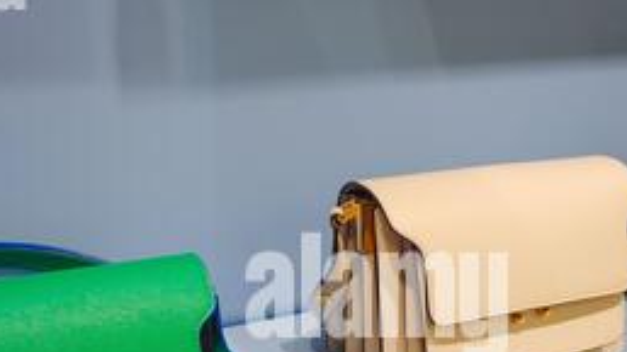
In this image, the depth of the beige leather handbag at (479, 277) is roughly 28.3 inches.
In this photo, of the bag flap at (49, 343) and the cream colored flap at (513, 234), the one closer to the camera is the bag flap.
